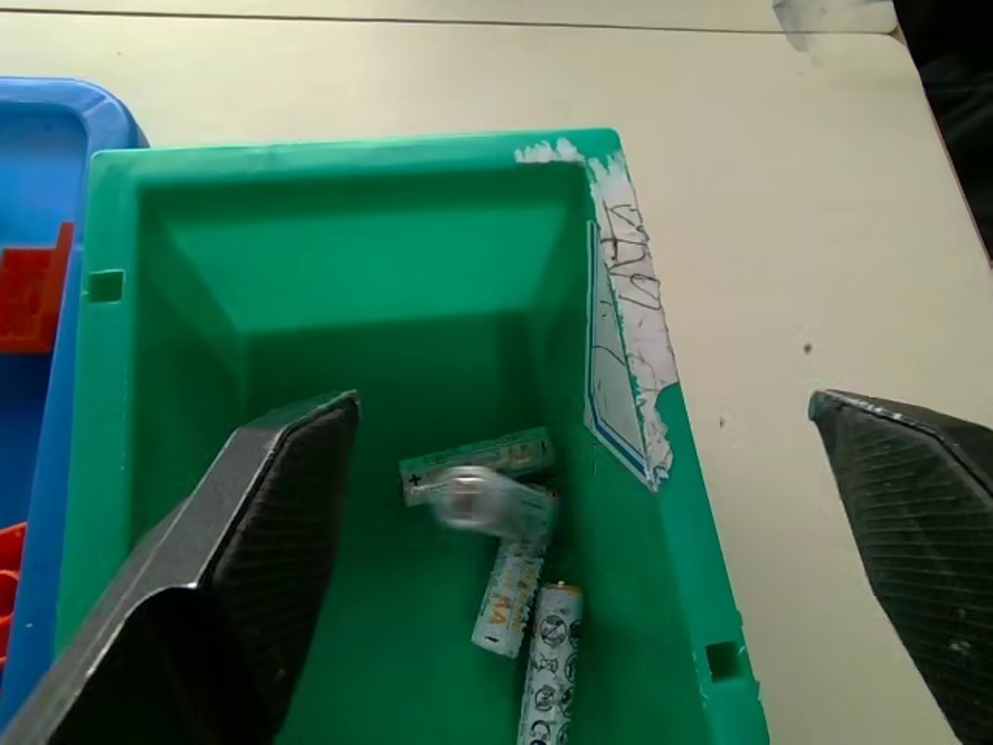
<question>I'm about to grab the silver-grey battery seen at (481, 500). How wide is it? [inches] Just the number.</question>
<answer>0.7</answer>
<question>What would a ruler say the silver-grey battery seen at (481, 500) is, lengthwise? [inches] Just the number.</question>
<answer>1.4</answer>
